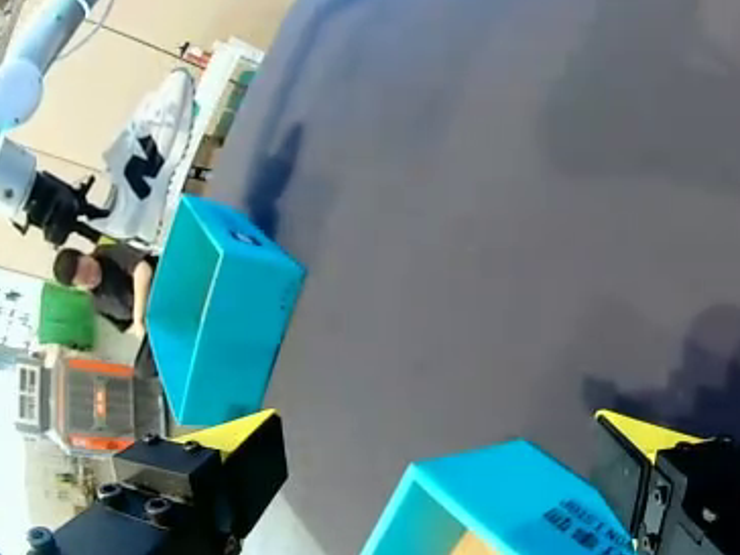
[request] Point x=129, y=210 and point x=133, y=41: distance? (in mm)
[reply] 1841 mm
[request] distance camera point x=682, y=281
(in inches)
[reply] 10.5 in
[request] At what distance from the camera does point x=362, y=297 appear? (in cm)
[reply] 54.5 cm
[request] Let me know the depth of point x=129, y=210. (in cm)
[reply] 61.2 cm
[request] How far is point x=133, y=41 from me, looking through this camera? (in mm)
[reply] 1773 mm
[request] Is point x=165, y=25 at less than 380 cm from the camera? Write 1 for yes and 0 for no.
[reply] 1
